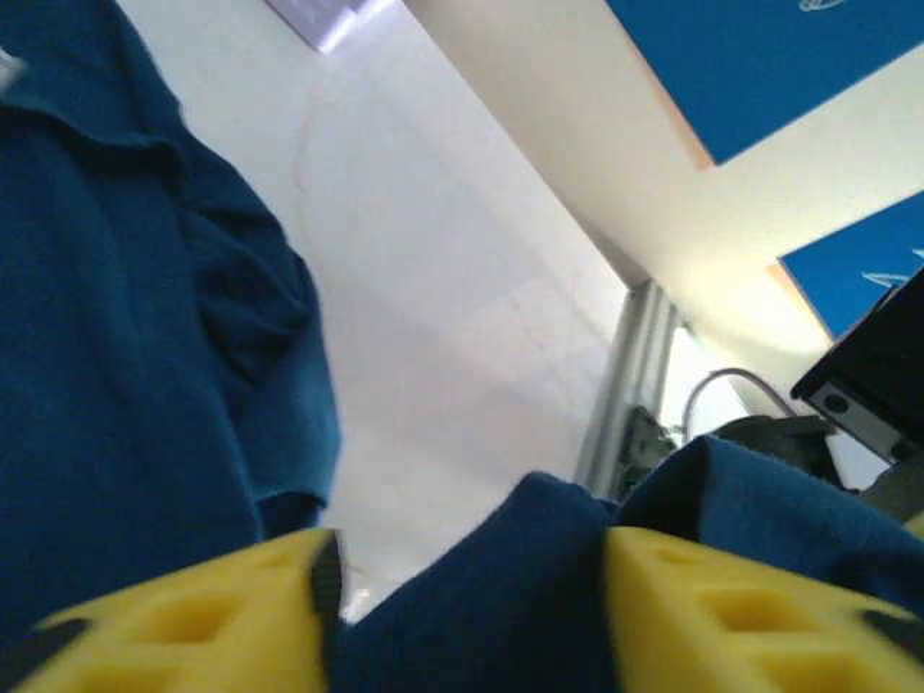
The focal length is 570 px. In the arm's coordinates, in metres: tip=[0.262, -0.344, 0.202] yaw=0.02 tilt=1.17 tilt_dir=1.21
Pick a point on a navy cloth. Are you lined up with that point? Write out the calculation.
Navy cloth: pixel (171, 433)
Spot straight below the gripper: (472, 557)
Error right in the image ≈ -0.020 m
Error up in the image ≈ 0.069 m
Image right, in the arm's axes = (cos(yaw), sin(yaw)) = (cos(0.02), sin(0.02)) = (1.000, 0.020)
Image up, in the arm's axes = (-sin(yaw), cos(yaw)) = (-0.020, 1.000)
Move = error right · image right + error up · image up = -0.020 · (1.000, 0.020) + 0.069 · (-0.020, 1.000) = (-0.021, 0.069) m
Goal = tip + move = (0.262, -0.344) + (-0.021, 0.069) = (0.241, -0.275) m
Length of the move = √((-0.021)² + 0.069²) = 0.072 m
Lined up (within 0.02 m)? 0.072 ≥ 0.02, so no
